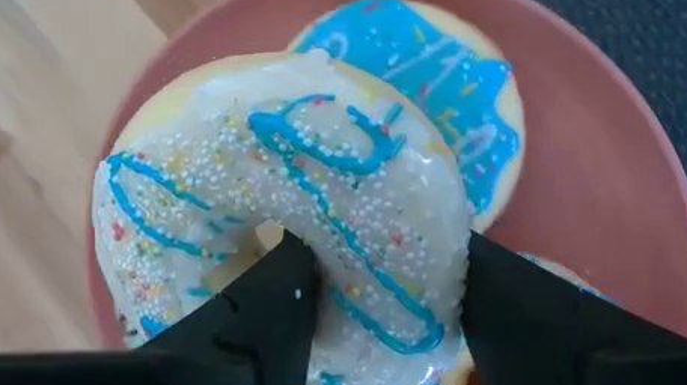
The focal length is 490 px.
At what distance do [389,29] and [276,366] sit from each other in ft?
0.29

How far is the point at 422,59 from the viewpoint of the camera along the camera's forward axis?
12.0cm

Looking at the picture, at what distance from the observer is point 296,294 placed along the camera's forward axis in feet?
0.26

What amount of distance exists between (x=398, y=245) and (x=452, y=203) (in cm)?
1.3

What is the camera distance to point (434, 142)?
92 millimetres

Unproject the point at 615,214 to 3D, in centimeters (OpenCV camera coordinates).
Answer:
(7.7, 0.6, 13.9)

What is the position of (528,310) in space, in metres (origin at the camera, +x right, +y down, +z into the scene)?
(0.027, 0.017, 0.073)

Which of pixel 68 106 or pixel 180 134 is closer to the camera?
pixel 180 134

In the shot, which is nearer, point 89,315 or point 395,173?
point 395,173

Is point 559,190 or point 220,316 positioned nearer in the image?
point 220,316

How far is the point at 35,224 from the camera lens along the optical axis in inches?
8.83

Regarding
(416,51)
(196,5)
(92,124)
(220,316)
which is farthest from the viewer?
(92,124)

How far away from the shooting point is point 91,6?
202 millimetres

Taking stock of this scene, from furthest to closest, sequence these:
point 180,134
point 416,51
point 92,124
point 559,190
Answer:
point 92,124 > point 559,190 > point 416,51 > point 180,134

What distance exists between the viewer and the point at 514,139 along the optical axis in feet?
0.41

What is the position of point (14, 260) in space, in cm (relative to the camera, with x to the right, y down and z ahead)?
(-15.6, 3.2, 23.1)

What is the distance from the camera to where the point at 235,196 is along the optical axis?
0.09m

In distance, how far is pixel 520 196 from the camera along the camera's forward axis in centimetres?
14.5

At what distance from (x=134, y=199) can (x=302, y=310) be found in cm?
4.0

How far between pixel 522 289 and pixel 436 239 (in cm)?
1.9

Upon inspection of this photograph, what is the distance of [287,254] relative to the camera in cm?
9.2

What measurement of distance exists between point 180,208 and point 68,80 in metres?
0.15
